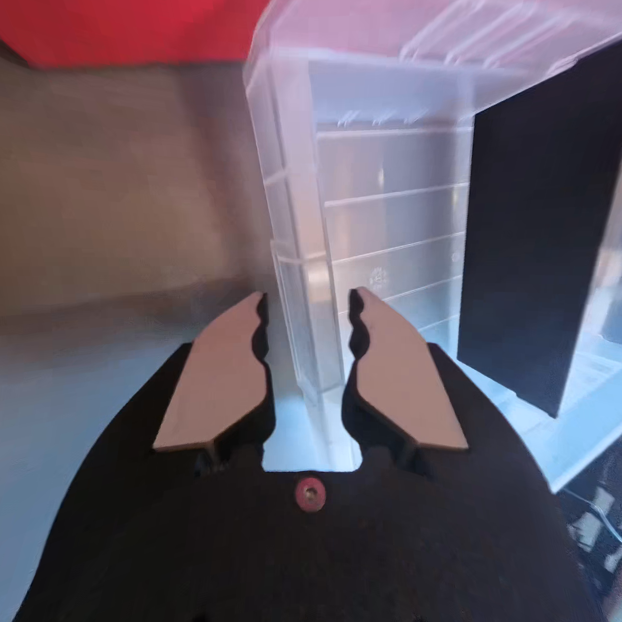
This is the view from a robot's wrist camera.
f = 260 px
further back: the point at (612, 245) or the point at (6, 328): the point at (612, 245)
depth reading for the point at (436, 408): 0.07 m
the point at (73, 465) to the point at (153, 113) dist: 0.17 m
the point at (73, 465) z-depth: 0.13 m
